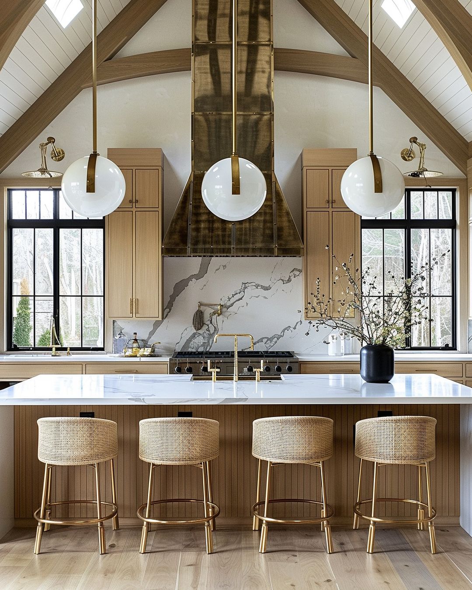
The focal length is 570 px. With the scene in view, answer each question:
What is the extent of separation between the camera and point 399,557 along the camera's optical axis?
313 cm

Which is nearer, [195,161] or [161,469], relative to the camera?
[161,469]

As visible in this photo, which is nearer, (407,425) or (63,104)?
(407,425)

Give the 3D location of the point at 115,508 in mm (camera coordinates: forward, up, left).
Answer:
(3324, -1249, 703)

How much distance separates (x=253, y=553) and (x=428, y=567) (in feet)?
3.07

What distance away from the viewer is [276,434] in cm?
311

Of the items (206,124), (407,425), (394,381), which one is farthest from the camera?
(206,124)

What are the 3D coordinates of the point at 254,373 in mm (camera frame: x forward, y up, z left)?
(5051, -700, -161)

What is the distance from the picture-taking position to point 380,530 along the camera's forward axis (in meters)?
3.50

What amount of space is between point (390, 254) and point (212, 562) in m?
3.83

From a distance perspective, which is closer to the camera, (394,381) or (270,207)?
(394,381)

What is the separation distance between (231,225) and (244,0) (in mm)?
2031

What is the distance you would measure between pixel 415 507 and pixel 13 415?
258 centimetres

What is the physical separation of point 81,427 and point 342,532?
1.69 m

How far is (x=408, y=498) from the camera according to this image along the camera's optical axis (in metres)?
3.53

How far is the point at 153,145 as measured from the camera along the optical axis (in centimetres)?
582

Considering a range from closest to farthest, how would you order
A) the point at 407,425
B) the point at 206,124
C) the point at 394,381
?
1. the point at 407,425
2. the point at 394,381
3. the point at 206,124

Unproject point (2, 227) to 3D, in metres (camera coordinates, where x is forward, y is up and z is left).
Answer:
(5.80, 0.69, 2.38)

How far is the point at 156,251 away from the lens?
17.7ft

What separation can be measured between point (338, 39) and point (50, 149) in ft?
10.2

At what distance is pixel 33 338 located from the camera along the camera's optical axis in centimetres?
586

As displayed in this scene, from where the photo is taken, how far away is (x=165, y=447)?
306 centimetres

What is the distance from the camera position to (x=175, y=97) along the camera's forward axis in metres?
5.87
